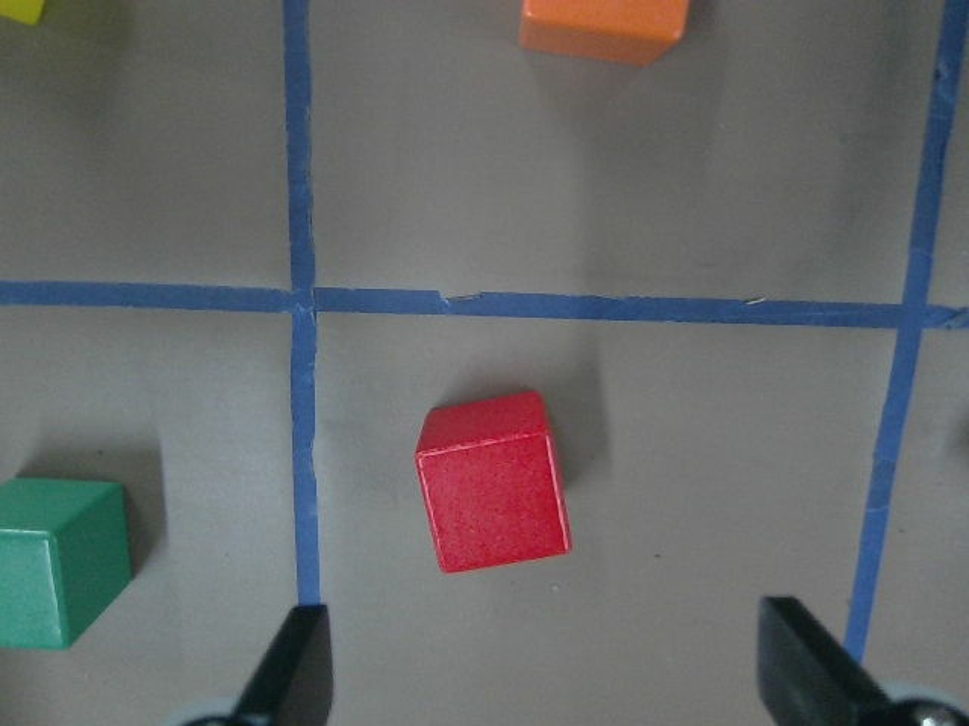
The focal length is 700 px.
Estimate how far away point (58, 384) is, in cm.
29.3
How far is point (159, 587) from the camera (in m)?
0.32
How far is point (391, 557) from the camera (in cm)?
31.1
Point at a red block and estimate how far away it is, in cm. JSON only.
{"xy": [489, 475], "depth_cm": 24.8}
